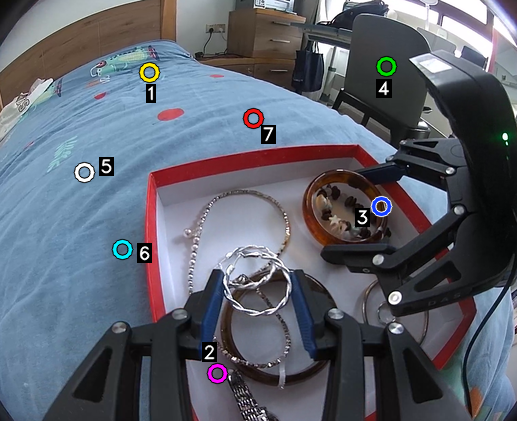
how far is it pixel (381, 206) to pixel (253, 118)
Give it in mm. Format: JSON {"answer_mm": 202}
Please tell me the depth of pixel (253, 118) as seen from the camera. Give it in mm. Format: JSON {"answer_mm": 272}
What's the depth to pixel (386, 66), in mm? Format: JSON {"answer_mm": 575}
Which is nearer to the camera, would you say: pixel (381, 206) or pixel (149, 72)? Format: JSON {"answer": "pixel (381, 206)"}
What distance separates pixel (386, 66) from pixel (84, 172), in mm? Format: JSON {"answer_mm": 989}
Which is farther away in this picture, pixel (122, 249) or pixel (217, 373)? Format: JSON {"answer": "pixel (122, 249)"}
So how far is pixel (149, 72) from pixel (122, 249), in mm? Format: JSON {"answer_mm": 755}
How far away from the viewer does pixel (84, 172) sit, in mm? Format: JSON {"answer_mm": 184}
